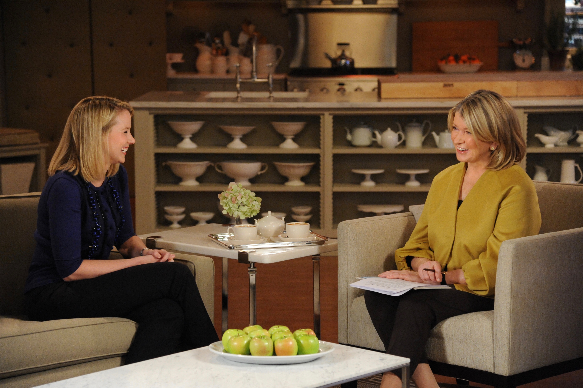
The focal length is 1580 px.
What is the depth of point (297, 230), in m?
6.585
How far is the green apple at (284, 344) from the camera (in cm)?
522.0
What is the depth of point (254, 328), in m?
5.344
